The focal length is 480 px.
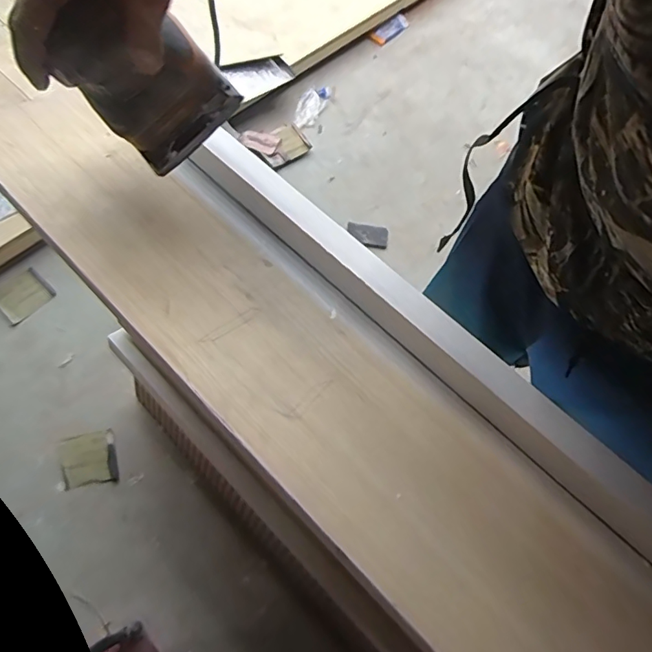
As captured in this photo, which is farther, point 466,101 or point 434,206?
point 466,101

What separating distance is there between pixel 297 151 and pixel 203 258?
3.544 feet

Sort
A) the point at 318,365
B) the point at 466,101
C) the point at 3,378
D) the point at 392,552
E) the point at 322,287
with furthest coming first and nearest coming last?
1. the point at 466,101
2. the point at 3,378
3. the point at 322,287
4. the point at 318,365
5. the point at 392,552

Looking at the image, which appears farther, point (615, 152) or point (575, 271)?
point (575, 271)

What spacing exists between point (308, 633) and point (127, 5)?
1.00 meters

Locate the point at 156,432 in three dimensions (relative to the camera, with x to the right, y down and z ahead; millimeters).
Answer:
(-378, 237, 1075)

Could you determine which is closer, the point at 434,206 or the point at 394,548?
the point at 394,548

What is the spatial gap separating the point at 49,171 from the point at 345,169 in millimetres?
1063

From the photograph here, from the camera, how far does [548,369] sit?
0.53 m

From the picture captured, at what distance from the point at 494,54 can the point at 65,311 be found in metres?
1.61

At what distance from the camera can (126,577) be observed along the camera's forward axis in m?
0.93

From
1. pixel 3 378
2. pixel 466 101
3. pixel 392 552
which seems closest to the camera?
pixel 392 552

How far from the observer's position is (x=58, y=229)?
0.42 metres

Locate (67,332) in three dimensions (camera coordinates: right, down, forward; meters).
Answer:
(-0.610, 0.016, 1.138)

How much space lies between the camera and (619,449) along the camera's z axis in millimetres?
492

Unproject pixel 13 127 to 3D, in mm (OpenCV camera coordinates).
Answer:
(-311, -198, 481)

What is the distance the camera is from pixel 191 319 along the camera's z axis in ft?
1.32

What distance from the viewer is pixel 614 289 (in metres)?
0.39

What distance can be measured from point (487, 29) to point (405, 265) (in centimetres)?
106.4

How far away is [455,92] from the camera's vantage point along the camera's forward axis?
1601 mm

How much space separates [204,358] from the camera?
378mm

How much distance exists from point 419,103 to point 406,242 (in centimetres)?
57.6

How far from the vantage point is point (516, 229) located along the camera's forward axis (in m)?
0.47
